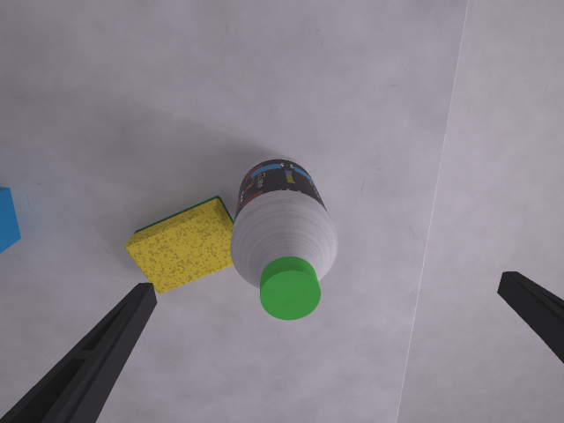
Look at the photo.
### What move in the plane perpendicular to the gripper's axis makes the tool tip face the spot at pixel (288,340) head-on? Round it. Reply in plain English.
Needs 0 in to the left and 9 in down to point at the spot at pixel (288,340).

### What lateral correction lines the TCP up with the sponge at (184,245)? Round it. Reply in plain English.
4 in to the left, approximately.

### How far must the arm move sideways so the gripper is aligned with the spot at pixel (161,51)? Round it. Reply in plain English.
Roughly 4 in to the left for the spot at pixel (161,51).

### To grab the bottle at (282,236), do I steer left or right? Reply in plain English.
left

### The spot at pixel (382,15) closer than 5 in to the fingertips? Reply YES or NO.
NO

### Compute the distance along the gripper's forward axis from the finger tips to the sponge at (184,245). Round it. Reply in plain English.
7 in or so.

